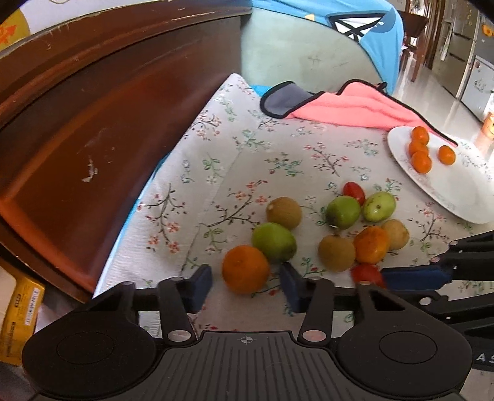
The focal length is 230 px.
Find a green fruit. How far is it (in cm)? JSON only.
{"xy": [271, 238], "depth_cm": 16.3}
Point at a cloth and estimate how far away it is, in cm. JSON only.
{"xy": [359, 105], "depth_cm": 30.4}
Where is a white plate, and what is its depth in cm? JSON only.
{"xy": [443, 185], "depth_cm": 23.0}
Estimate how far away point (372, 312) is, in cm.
6.8
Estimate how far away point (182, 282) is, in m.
0.105
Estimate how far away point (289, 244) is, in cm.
16.4
